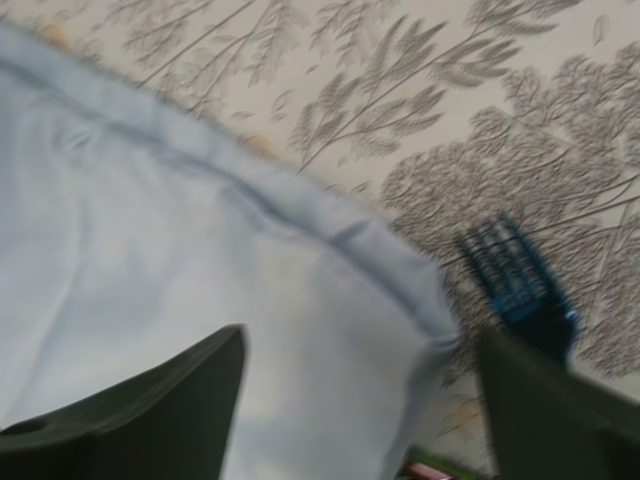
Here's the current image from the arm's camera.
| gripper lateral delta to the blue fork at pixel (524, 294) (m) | 0.057 right |
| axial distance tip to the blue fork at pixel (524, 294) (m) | 0.025 |
